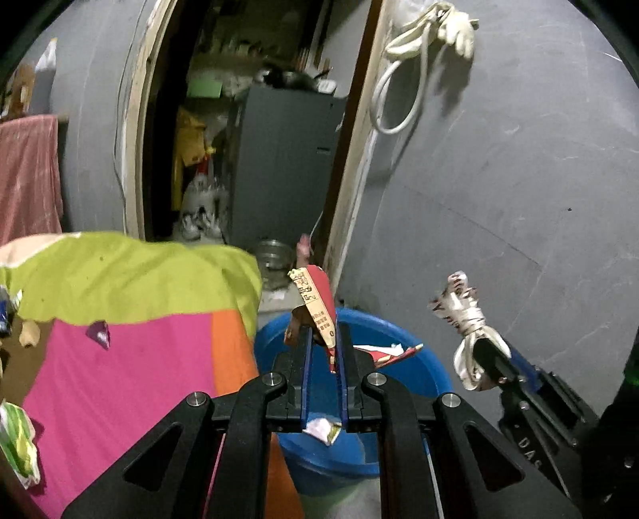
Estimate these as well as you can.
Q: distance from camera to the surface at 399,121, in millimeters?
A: around 678 mm
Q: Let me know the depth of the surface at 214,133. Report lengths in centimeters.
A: around 134 cm
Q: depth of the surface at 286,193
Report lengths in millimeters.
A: around 1090 mm
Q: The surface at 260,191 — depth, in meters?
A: around 1.03 m
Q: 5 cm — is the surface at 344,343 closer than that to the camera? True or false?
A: false
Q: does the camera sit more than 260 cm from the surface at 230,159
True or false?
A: false
